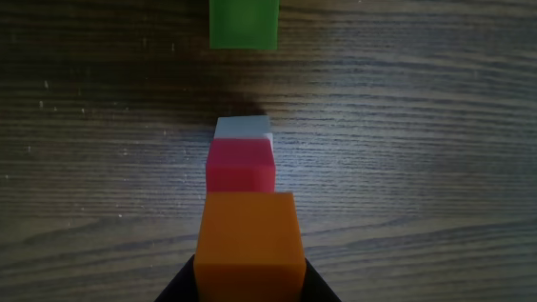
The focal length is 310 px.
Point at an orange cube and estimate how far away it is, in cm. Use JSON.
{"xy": [249, 265], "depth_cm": 7.6}
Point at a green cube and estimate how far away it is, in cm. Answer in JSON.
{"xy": [244, 8], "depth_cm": 11.3}
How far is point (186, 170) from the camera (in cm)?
16.9
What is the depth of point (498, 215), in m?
0.18
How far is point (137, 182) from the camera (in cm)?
17.2
